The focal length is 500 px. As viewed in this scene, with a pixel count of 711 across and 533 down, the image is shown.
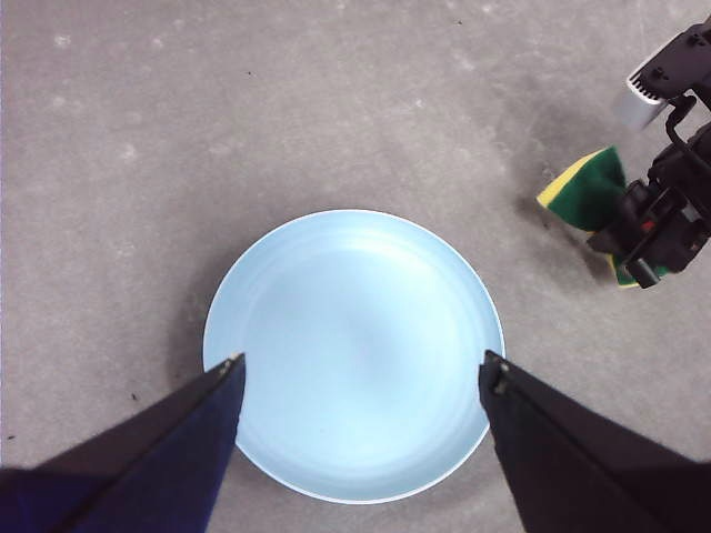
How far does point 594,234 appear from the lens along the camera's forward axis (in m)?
0.40

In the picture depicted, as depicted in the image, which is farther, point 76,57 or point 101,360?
point 76,57

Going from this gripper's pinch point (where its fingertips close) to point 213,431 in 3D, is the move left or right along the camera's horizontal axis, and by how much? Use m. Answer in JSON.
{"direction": "left", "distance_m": 0.032}

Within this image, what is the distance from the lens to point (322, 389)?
34.2cm

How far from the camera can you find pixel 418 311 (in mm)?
374

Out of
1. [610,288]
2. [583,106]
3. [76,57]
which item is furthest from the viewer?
[583,106]

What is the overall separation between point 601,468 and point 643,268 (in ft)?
1.04

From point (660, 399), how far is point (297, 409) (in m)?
0.27

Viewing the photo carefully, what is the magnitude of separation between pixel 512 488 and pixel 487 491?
0.807ft

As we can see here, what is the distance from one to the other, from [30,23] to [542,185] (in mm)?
486

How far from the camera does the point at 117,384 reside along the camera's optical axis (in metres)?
0.33

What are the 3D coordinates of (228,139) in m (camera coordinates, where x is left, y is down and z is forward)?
(0.115, -0.108, 0.428)

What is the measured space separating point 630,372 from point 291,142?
32.6 cm

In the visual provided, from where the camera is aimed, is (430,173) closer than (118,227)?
No

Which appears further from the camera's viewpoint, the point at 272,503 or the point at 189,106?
the point at 189,106

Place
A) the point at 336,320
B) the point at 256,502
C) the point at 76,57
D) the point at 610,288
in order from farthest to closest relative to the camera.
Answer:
the point at 76,57
the point at 610,288
the point at 336,320
the point at 256,502

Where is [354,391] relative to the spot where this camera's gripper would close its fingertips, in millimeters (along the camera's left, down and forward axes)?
(6, 58, 211)

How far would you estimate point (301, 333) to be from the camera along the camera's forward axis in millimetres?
357

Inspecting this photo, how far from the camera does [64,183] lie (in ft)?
1.28

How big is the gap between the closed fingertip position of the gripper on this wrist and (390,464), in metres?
0.21

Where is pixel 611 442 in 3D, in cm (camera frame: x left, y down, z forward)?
(-4.1, 2.9, 8.5)

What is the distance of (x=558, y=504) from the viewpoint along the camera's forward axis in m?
0.09

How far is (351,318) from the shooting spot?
0.37m

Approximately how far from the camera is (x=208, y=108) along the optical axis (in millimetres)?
440

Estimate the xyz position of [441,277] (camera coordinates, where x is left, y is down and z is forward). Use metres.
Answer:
(-0.059, 0.008, 0.383)

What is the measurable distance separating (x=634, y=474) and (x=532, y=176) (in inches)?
16.13

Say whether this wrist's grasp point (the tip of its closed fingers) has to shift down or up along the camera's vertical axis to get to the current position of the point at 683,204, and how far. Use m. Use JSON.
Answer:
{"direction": "up", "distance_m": 0.068}
